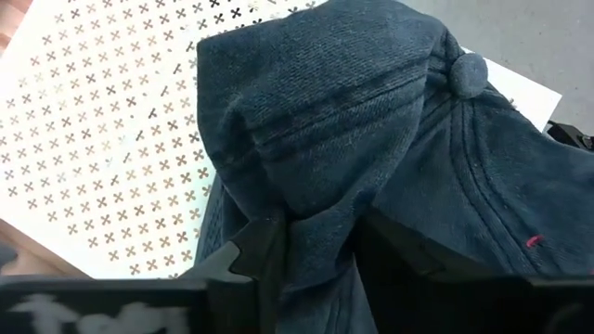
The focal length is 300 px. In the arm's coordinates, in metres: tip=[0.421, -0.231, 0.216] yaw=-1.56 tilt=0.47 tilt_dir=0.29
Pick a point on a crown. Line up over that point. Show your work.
Crown: at (319, 223)
Where the gripper would land: (324, 219)
Error right in the picture ~ 0.000 m
Error up in the picture ~ 0.000 m
Picture right, in the arm's axes = (cos(yaw), sin(yaw)) = (cos(-1.56), sin(-1.56)) = (0.011, -1.000)
Picture up, in the arm's axes = (-sin(yaw), cos(yaw)) = (1.000, 0.011)
Move = error right * picture right + error up * picture up = 0.000 * (0.011, -1.000) + 0.000 * (1.000, 0.011) = (0.000, 0.000) m
Goal = tip + move = (0.421, -0.231) + (0.000, 0.000) = (0.421, -0.231) m
Length of the move = sqrt(0.000**2 + 0.000**2) = 0.000 m
Lined up before the move (within 0.02 m)? 0.000 < 0.02, so yes
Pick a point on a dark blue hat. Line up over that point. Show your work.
Dark blue hat: at (353, 110)
Where the gripper would land: (324, 219)
Error right in the picture ~ 0.010 m
Error up in the picture ~ 0.035 m
Picture right, in the arm's axes = (cos(yaw), sin(yaw)) = (cos(-1.56), sin(-1.56)) = (0.011, -1.000)
Picture up, in the arm's axes = (-sin(yaw), cos(yaw)) = (1.000, 0.011)
Move = error right * picture right + error up * picture up = 0.010 * (0.011, -1.000) + 0.035 * (1.000, 0.011) = (0.035, -0.010) m
Goal = tip + move = (0.421, -0.231) + (0.035, -0.010) = (0.456, -0.241) m
Length of the move = sqrt(0.035**2 + (-0.010)**2) = 0.036 m
Lined up before the move (within 0.02 m)? 0.036 >= 0.02, so no
